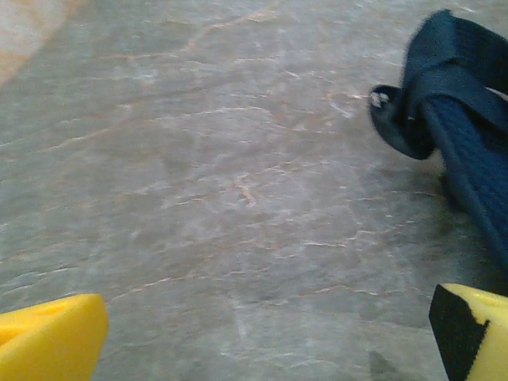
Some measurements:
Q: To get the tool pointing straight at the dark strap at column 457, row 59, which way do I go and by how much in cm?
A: right: 7.7, up: 5.9
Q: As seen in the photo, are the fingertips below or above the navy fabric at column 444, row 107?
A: below
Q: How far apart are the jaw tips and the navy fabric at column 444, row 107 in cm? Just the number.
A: 10.0
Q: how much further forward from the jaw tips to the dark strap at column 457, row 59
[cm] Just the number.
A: 7.4
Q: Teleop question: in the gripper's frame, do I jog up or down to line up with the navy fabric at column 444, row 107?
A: up
